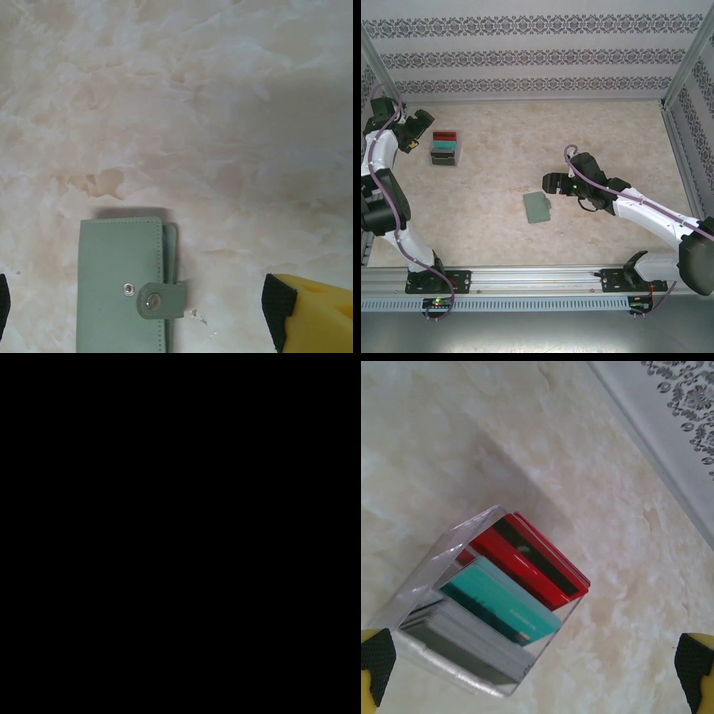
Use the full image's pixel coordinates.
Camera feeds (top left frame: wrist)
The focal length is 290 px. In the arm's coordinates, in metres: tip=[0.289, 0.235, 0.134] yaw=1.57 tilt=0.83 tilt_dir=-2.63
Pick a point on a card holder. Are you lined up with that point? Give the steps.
Card holder: at (124, 291)
Going straight down, the gripper lands at: (220, 268)
Gap right in the picture ≈ -0.067 m
Gap up in the picture ≈ -0.016 m
Picture right, in the arm's axes = (cos(yaw), sin(yaw)) = (cos(1.57), sin(1.57)) = (0.001, 1.000)
Picture up, in the arm's axes = (-sin(yaw), cos(yaw)) = (-1.000, 0.001)
Move = gap right × picture right + gap up × picture up = -0.067 × (0.001, 1.000) + (-0.016) × (-1.000, 0.001) = (0.016, -0.067) m
New position = tip + move = (0.289, 0.235) + (0.016, -0.067) = (0.305, 0.168) m
Distance to move = √(0.016² + (-0.067)²) = 0.069 m
Lined up (within 0.02 m)? 0.069 ≥ 0.02, so no
